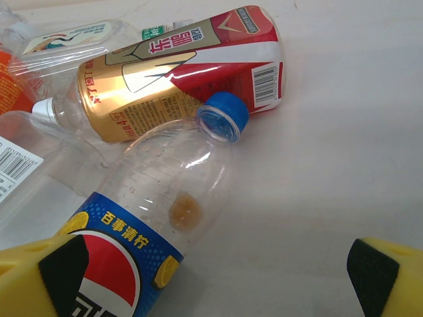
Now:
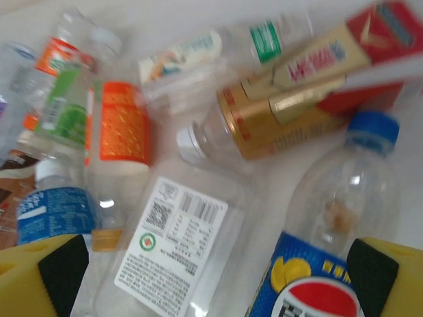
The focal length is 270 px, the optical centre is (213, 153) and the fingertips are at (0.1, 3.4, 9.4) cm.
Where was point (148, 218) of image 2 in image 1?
out of view
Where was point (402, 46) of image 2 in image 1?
[248, 33]
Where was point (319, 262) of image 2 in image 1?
[100, 213]
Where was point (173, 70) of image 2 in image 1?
[56, 46]
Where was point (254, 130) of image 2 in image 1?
[103, 94]
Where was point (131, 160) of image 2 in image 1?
out of view
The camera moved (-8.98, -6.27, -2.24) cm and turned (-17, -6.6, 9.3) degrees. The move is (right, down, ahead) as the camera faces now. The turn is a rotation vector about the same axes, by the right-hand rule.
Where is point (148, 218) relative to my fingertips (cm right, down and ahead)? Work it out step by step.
In image 1: out of view, so can't triangulate
Estimated depth ≈ 19.8 cm
Right of the camera = (x - centre x) * depth / focal length = (148 - 213) * 19.8 / 270 = -4.8 cm
Down from the camera = (y - centre y) * depth / focal length = (218 - 153) * 19.8 / 270 = 4.8 cm
Offset = (right, down, depth) - fingertips = (-4.8, 4.8, 19.8) - (0.1, 3.4, 9.4) = (-4.9, 1.4, 10.4) cm
Would closing now pinch that exact spot? no
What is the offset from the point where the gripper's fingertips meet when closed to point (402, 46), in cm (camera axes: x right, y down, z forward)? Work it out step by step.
In image 1: (248, 33)
Lens distortion: small
Without the rotation = (248, 33) rotated by (17, 6.6, -9.3) degrees = (259, -94)
Shift in x = 259 - 402 = -143 px
Pixels from centre = 259 - 213 = 46 px
Depth = (focal length * move right - pixels from centre * move ahead) / shift = (270 * (-8.98) - 46 * (-2.24)) / (-143) = (-2424.6 - (-103.04)) / (-143) = -2321.56 / (-143) = 16.2 cm
Right of the camera ≈ 11.5 cm
Down from the camera ≈ -6.5 cm
Offset = (right, down, depth) - fingertips = (11.5, -6.5, 16.2) - (0.1, 3.4, 9.4) = (11.4, -9.9, 6.8) cm
Would closing now pinch that exact spot? no
